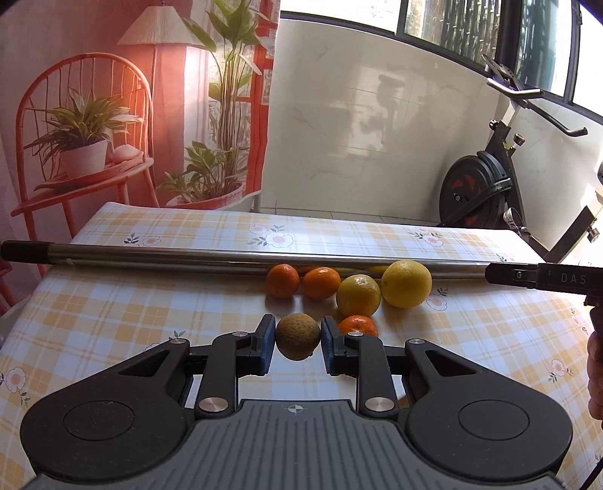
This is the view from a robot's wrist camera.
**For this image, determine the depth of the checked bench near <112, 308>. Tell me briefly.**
The checked bench near <112, 308> sits 25.2 cm from the camera.

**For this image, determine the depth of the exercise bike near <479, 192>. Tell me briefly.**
The exercise bike near <479, 192> sits 108.9 cm from the camera.

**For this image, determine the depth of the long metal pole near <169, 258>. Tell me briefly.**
The long metal pole near <169, 258> sits 30.2 cm from the camera.

